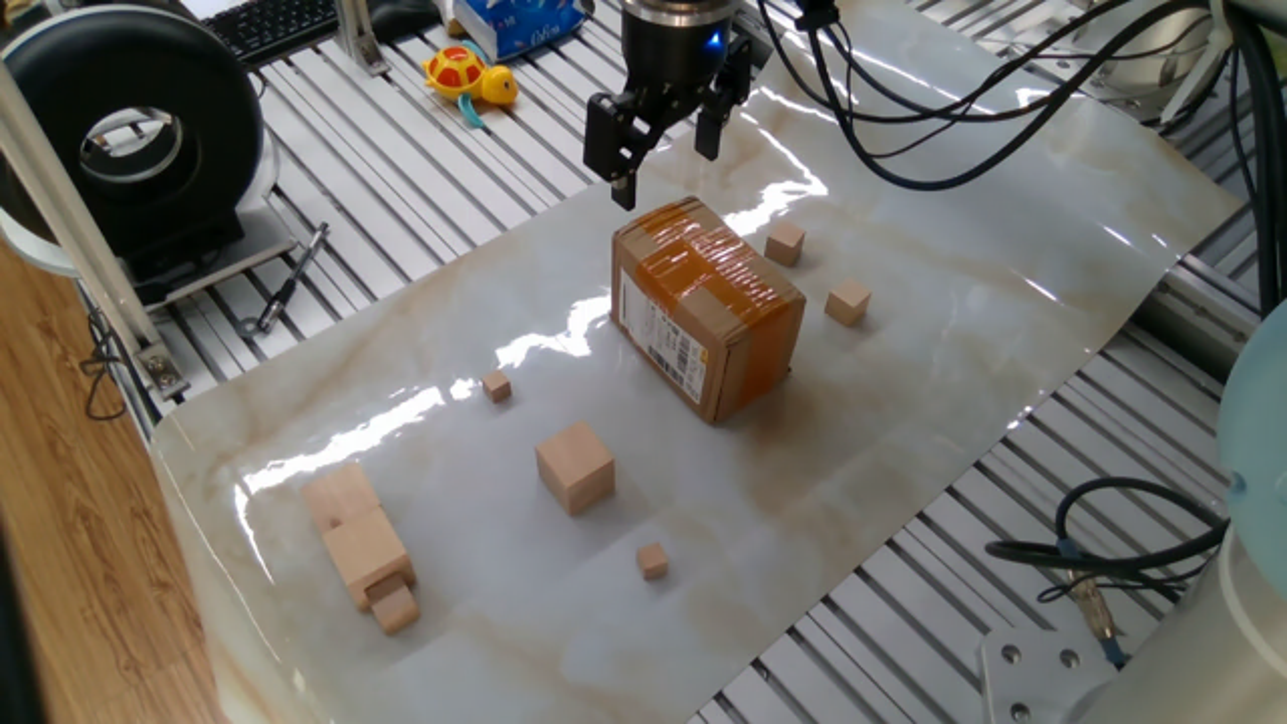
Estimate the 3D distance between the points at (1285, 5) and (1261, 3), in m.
0.011
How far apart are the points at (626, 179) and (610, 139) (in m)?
0.055
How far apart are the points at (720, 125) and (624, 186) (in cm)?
9.7
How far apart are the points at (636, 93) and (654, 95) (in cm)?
1.5
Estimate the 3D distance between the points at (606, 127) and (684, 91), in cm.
7.2
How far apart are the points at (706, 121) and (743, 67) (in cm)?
5.4
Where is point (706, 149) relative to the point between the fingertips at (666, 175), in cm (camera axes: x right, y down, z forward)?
3.3, -2.4, 1.3
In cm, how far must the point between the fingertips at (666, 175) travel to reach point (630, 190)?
5.3
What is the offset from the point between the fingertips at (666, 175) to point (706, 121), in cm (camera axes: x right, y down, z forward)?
3.2, -4.2, -0.6
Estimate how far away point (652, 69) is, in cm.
62.8
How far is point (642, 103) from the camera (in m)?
0.650
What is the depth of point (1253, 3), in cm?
36.0
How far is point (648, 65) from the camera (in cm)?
62.6
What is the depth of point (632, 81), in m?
0.646
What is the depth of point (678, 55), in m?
0.615
